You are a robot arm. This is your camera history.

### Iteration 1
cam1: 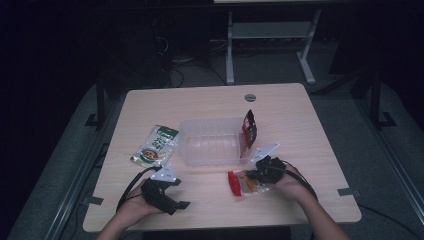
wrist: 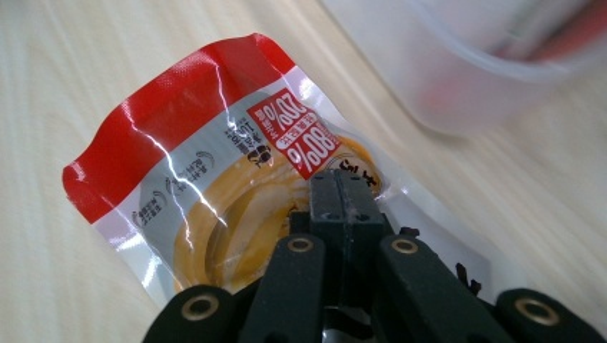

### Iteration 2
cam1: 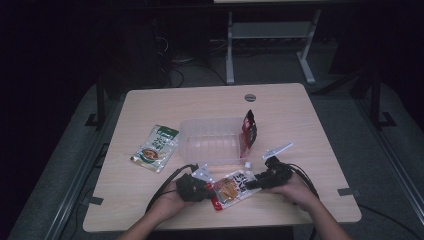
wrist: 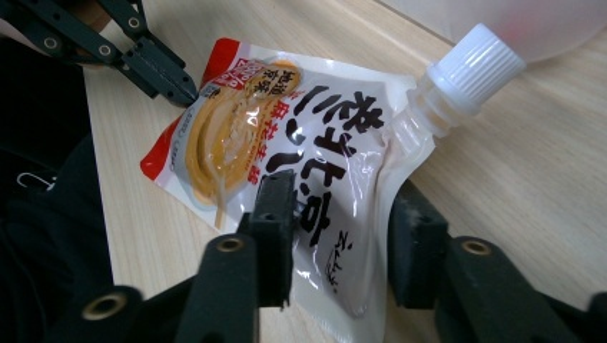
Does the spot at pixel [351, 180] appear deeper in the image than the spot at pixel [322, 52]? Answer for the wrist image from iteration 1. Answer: no
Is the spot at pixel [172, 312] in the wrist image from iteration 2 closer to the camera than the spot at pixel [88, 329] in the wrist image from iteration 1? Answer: yes
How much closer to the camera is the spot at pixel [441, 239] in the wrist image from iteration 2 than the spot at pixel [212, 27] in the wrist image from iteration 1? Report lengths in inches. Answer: 3.1
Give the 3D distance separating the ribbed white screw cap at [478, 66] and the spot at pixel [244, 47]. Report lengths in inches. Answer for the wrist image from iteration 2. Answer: 5.5
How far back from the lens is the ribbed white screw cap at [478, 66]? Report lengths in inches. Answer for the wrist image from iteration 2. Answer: 3.2
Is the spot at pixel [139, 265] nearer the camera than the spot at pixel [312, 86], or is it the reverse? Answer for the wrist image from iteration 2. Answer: spot at pixel [312, 86]
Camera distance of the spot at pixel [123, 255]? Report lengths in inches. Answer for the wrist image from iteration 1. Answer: 4.3
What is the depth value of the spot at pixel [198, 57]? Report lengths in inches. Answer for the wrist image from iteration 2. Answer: 8.3
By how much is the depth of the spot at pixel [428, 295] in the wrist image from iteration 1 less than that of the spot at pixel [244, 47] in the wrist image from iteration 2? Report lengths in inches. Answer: 5.2
